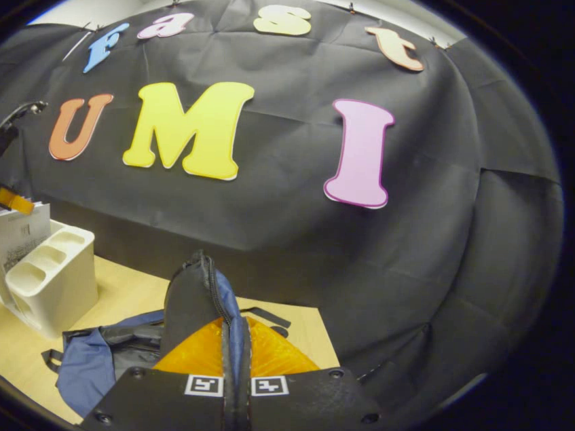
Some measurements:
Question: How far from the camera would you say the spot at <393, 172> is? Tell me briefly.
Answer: About 50.0 centimetres.

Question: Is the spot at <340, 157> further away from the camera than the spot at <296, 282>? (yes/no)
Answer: no

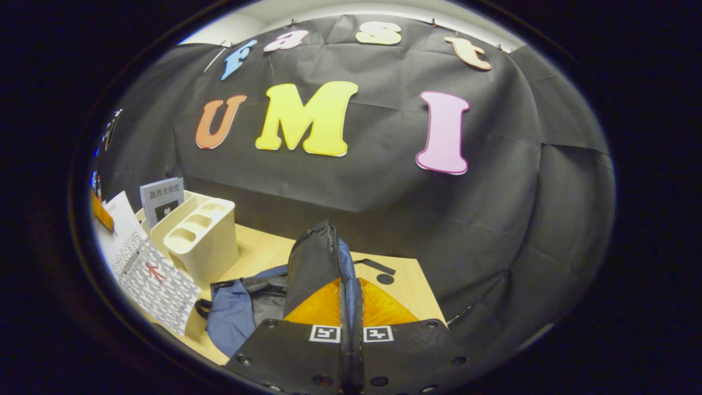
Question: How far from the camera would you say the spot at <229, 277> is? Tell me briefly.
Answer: About 38.1 centimetres.

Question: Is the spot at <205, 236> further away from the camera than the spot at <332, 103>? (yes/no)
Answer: no

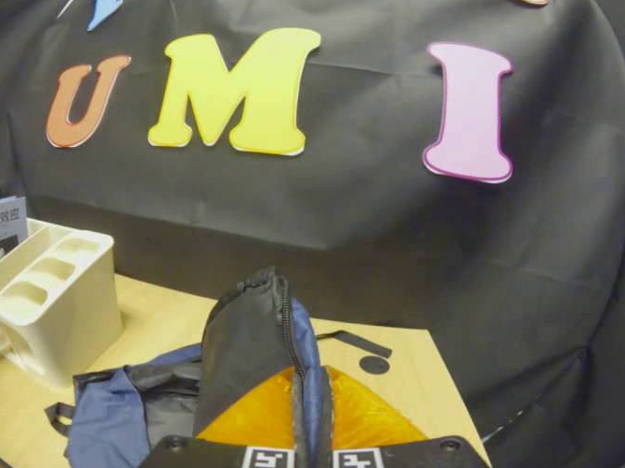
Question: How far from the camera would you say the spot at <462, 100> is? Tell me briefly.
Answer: About 43.3 centimetres.

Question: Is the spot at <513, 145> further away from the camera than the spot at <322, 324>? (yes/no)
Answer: no

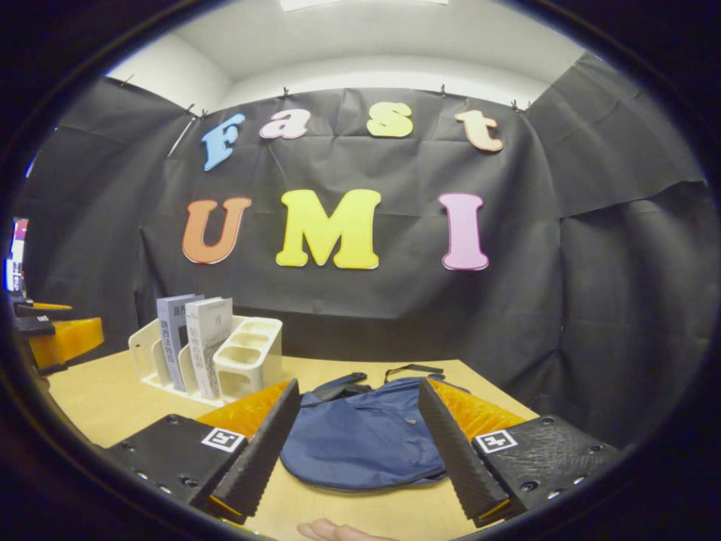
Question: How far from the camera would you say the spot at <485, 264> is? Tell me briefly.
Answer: About 72.6 centimetres.

